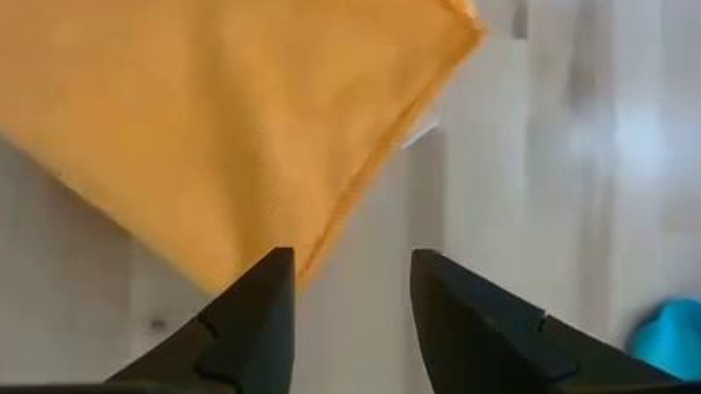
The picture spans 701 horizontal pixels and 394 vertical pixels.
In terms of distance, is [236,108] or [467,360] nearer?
[467,360]

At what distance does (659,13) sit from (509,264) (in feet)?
0.518

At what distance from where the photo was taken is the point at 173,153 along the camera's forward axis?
0.180m

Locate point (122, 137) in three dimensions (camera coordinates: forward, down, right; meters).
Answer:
(0.174, -0.020, -0.078)

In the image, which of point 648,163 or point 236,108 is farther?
point 648,163

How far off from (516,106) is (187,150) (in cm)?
15.1

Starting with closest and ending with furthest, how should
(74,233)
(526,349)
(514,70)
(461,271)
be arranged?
(526,349) → (461,271) → (74,233) → (514,70)

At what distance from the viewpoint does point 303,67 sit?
0.195 metres

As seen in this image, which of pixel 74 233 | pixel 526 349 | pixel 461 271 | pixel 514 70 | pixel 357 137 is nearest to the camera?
pixel 526 349

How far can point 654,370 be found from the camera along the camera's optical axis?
65 mm

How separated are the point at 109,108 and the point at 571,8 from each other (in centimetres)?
21.6

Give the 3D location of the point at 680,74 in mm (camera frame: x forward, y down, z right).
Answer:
(291, -66, 177)

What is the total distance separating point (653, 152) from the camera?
28.6 cm

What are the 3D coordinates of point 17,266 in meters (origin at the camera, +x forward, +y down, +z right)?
(0.169, 0.023, -0.111)

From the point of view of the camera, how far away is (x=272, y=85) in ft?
0.622

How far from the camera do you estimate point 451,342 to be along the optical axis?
0.286 feet

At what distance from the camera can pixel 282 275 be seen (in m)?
0.088

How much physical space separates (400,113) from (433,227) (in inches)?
2.18

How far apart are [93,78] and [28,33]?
0.078ft

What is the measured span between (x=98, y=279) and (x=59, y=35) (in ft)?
0.273

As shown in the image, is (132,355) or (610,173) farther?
(610,173)

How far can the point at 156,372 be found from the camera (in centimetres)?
5.7

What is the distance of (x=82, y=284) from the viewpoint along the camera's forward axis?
177 mm
